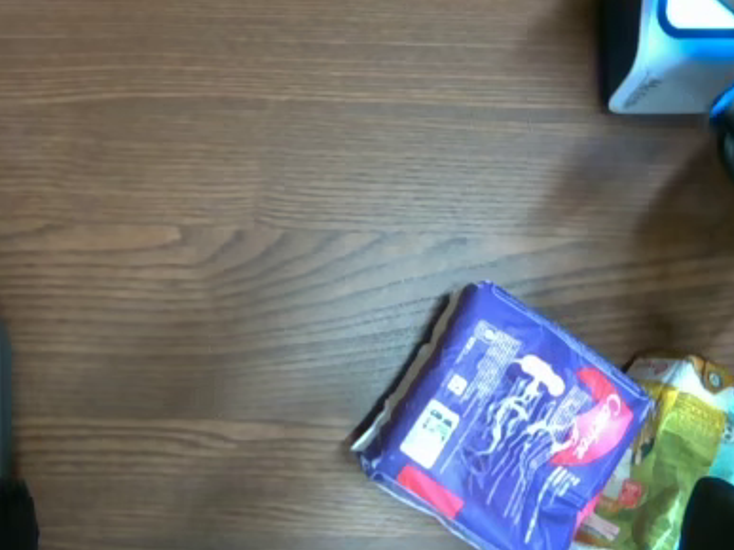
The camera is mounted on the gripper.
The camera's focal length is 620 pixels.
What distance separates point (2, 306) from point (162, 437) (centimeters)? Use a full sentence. The segment joining point (2, 306) and point (162, 437) has a length of 13.2 cm.
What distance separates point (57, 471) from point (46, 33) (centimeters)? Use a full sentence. The segment joining point (57, 471) and point (46, 33) has a length of 28.8 cm.
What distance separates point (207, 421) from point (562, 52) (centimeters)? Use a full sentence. The segment joining point (207, 421) and point (562, 52) has a length of 35.1 cm.
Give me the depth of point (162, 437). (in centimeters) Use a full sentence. From the lens, point (162, 437) is about 37.9 cm away.
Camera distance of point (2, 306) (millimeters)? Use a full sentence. The estimated depth of point (2, 306) from the camera is 382 mm.
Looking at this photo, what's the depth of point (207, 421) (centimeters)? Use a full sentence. From the viewpoint of this photo, point (207, 421) is 38.3 cm away.
